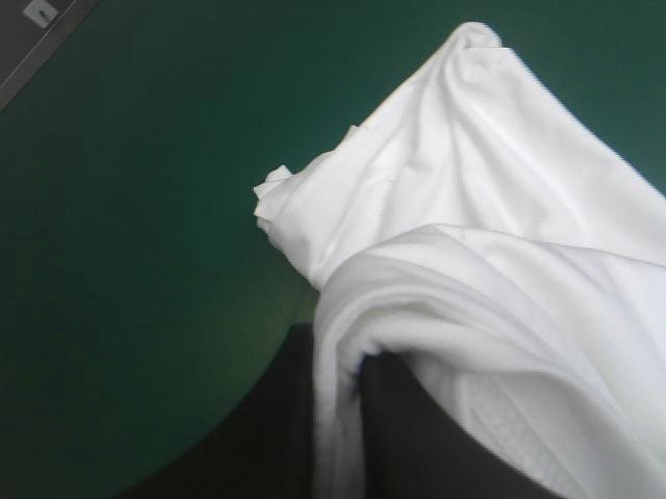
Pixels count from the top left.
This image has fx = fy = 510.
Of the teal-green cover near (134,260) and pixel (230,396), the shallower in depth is pixel (230,396).
